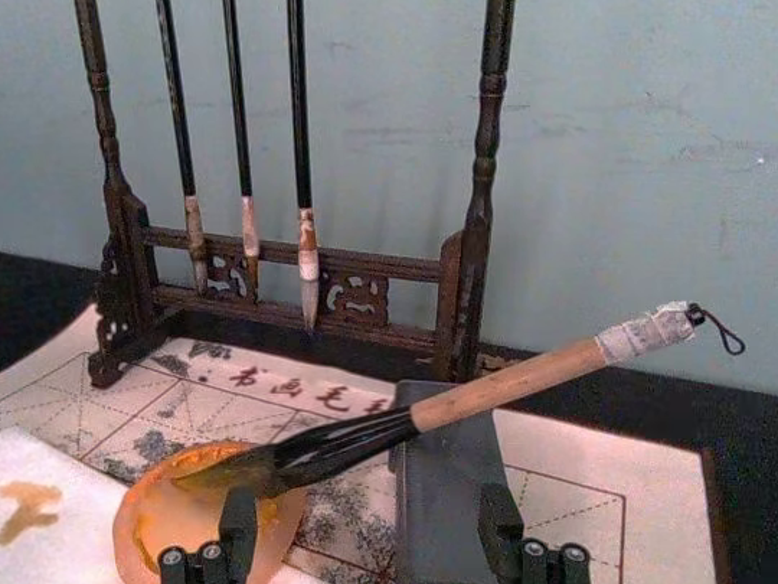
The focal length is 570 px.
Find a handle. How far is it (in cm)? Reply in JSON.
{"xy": [667, 326], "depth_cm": 20.3}
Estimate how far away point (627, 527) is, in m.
0.29
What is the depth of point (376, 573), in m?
0.27
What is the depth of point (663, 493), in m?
0.30
